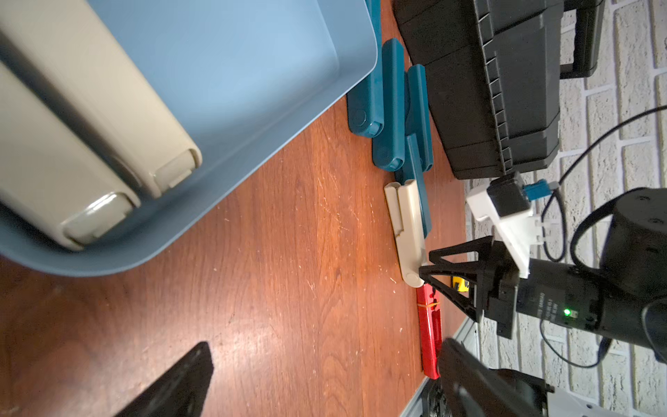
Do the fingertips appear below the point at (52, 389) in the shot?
no
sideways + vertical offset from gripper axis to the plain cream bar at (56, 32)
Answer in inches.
3.6 inches left, then 4.1 inches up
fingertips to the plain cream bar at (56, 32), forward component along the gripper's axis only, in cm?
about 3.2 centimetres
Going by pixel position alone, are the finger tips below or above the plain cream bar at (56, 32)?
below
